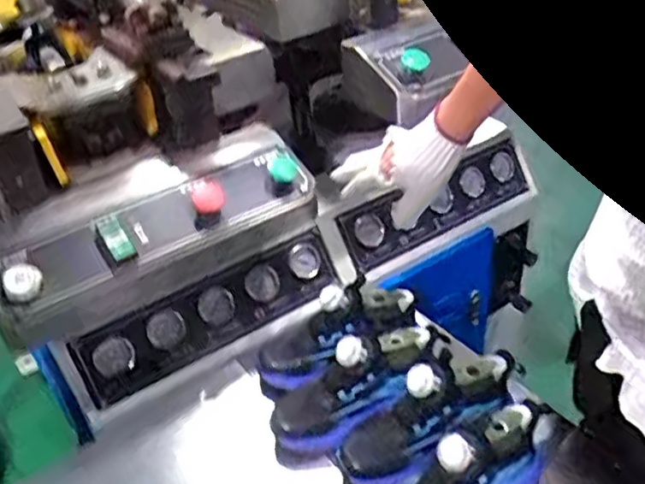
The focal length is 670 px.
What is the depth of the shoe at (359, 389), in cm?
75.1
